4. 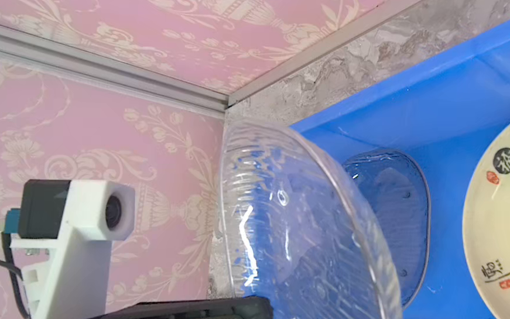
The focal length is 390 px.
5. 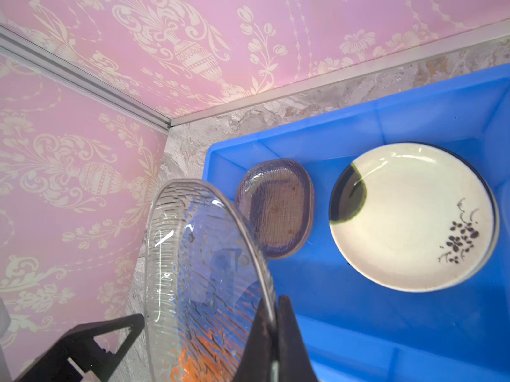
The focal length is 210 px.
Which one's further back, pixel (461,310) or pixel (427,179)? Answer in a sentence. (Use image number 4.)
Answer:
The more distant is pixel (427,179).
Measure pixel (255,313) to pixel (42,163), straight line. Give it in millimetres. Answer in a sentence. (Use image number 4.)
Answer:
It's about 599 mm.
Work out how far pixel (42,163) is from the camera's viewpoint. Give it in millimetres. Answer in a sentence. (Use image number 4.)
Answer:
It's roughly 727 mm from the lens.
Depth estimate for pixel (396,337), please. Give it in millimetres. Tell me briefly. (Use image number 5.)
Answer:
Roughly 227 mm.
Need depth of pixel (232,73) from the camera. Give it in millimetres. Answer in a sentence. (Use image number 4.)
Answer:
The depth is 730 mm.
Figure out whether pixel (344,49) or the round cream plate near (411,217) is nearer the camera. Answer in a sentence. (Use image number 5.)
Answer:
The round cream plate near (411,217) is closest.
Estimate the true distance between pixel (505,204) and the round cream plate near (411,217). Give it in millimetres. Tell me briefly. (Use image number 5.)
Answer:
approx 74 mm
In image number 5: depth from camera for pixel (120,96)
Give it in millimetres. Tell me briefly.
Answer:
Roughly 612 mm from the viewpoint.
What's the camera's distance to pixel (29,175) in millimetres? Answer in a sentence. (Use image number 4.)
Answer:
It's about 719 mm away.
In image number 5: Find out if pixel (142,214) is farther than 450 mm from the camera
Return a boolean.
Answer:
true
